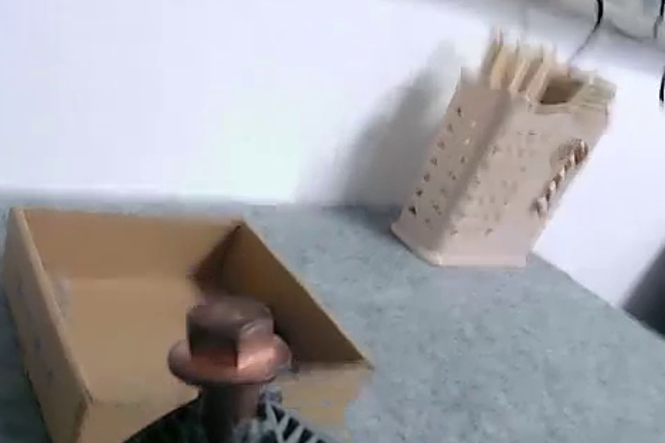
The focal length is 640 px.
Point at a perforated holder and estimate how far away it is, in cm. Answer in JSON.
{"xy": [502, 154], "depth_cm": 52.8}
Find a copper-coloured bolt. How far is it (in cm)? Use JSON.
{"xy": [228, 351], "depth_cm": 10.7}
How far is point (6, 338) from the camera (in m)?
0.34
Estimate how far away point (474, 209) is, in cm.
55.6
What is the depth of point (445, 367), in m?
0.45
